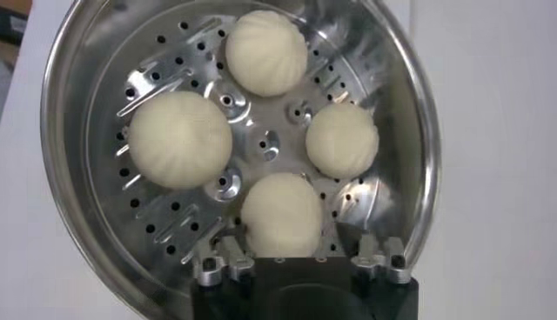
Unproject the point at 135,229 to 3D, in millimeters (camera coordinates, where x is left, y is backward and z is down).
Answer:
(110, -216, 49)

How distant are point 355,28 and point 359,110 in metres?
0.08

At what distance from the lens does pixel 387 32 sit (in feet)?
0.87

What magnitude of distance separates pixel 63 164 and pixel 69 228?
0.107 ft

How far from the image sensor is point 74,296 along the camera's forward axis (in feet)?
1.05

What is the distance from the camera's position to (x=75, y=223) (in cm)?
14.6

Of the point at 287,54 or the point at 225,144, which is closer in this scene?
the point at 225,144

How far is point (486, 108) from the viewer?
454mm

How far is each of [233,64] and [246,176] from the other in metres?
0.10

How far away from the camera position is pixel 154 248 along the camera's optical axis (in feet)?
0.72

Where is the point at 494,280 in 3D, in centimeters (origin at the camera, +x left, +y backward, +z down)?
(-31.9, -42.8, 17.5)

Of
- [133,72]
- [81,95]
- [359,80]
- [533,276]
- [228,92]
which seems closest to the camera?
[81,95]

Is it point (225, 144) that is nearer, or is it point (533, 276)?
point (225, 144)

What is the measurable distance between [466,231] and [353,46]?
34.5cm

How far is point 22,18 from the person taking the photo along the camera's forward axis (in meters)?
0.87

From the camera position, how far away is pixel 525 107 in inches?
18.11

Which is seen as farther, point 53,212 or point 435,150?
point 53,212

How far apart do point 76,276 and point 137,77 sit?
24.7cm

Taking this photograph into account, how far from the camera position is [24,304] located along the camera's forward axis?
0.991ft

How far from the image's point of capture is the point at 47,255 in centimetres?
31.4

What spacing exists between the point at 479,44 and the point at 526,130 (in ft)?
0.52

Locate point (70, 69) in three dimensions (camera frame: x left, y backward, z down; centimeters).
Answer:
(11.6, -15.6, -5.1)

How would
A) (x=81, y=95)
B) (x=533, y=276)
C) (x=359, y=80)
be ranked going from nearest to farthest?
(x=81, y=95) → (x=359, y=80) → (x=533, y=276)
